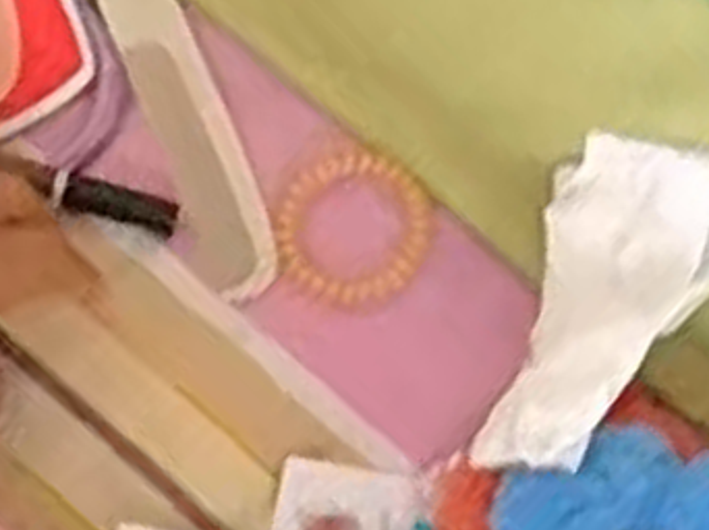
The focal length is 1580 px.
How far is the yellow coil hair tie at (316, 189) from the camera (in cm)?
54.6
